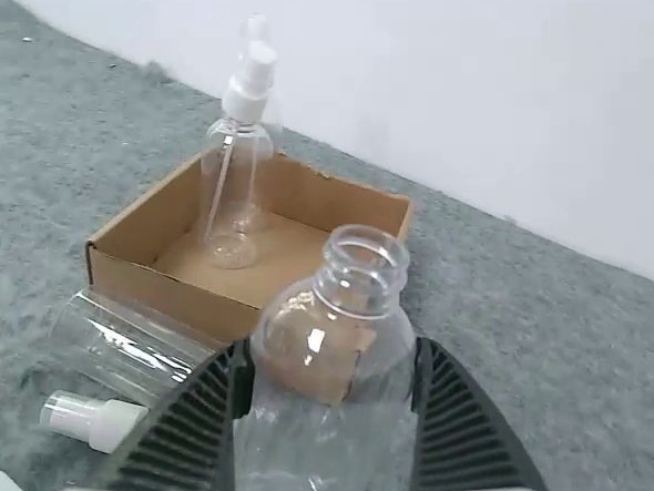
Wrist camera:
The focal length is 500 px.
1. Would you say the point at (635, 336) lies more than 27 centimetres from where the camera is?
Yes
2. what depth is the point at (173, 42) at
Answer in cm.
About 51.3 centimetres.
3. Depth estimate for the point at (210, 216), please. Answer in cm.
Looks like 32.9 centimetres.
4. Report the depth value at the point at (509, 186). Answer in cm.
The depth is 43.0 centimetres.
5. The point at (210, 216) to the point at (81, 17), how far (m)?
Somewhere around 0.366 metres.
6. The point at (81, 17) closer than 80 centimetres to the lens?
Yes
